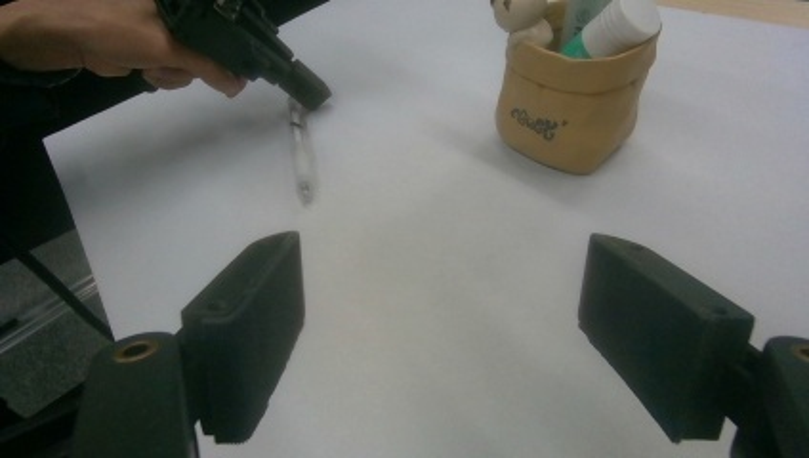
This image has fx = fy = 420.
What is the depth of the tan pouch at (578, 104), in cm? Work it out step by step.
Physical size ≈ 7.7 cm
Edge pixels: (498, 104), (636, 104)
Size in pixels = 636 - 498 = 138 px
Depth = focal length × physical size / size in pixels = 420 × 7.7 / 138 = 23.4 cm
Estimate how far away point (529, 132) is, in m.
0.254
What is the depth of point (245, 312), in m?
0.068
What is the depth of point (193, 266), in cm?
26.7
